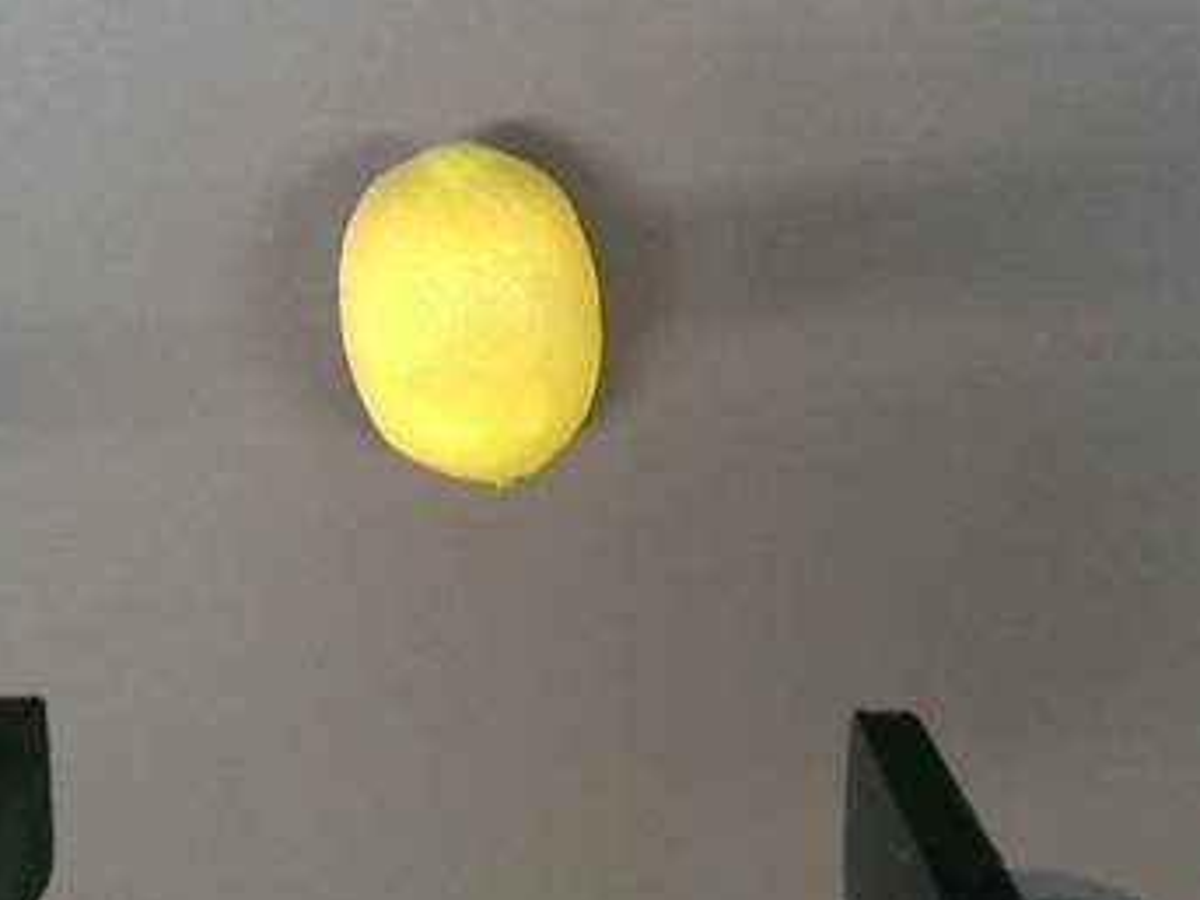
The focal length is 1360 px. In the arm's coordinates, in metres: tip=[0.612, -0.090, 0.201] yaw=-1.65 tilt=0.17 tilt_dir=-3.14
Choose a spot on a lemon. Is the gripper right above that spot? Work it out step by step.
Lemon: at (474, 306)
Spot straight below the gripper: (480, 371)
Error right in the image ≈ -0.001 m
Error up in the image ≈ 0.016 m
Image right, in the arm's axes = (cos(yaw), sin(yaw)) = (cos(-1.65), sin(-1.65)) = (-0.079, -0.997)
Image up, in the arm's axes = (-sin(yaw), cos(yaw)) = (0.997, -0.079)
Move = error right × image right + error up × image up = -0.001 × (-0.079, -0.997) + 0.016 × (0.997, -0.079) = (0.016, 0.000) m
Target = tip + move = (0.612, -0.090) + (0.016, 0.000) = (0.628, -0.090) m
Length of the move = √(0.016² + 0.000²) = 0.016 m
Lined up (within 0.02 m)? 0.016 < 0.02, so yes
